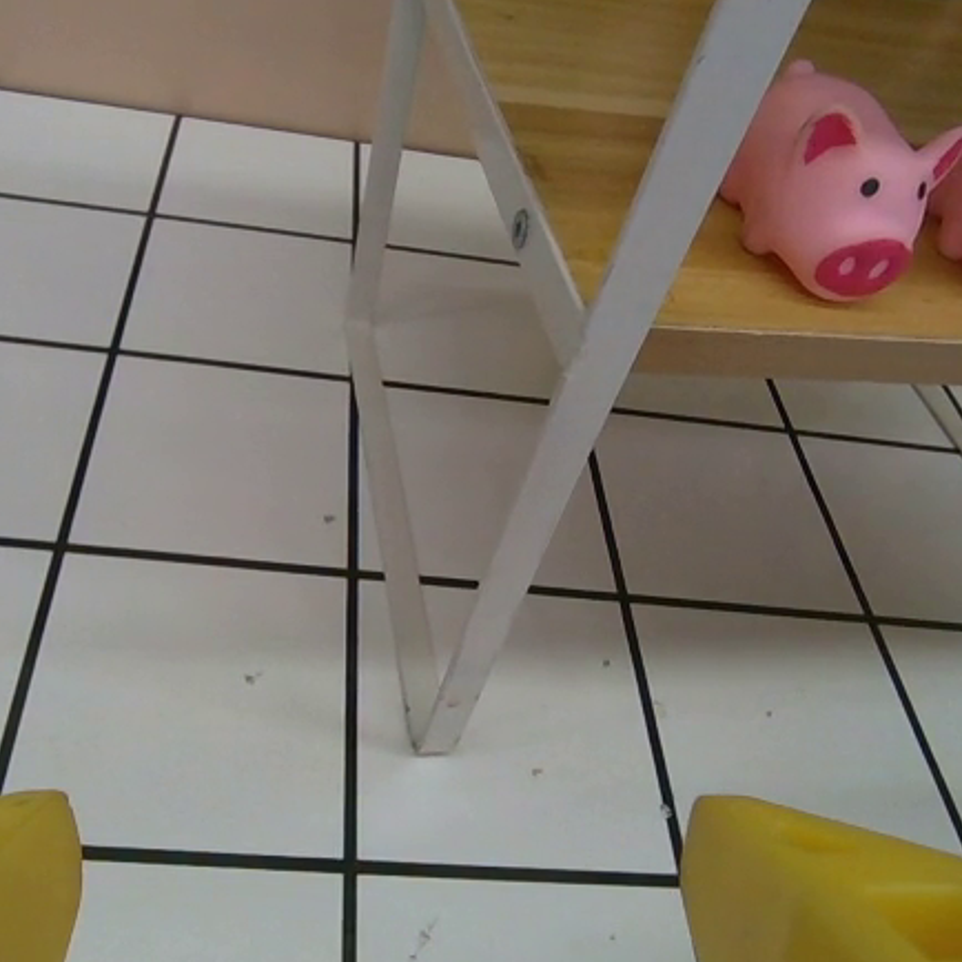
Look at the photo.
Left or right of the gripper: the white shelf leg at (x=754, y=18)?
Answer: right
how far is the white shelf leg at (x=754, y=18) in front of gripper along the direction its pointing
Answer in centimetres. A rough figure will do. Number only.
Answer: 6
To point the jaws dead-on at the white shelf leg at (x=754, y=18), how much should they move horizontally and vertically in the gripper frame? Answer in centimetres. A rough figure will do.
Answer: 5 right, 8 up
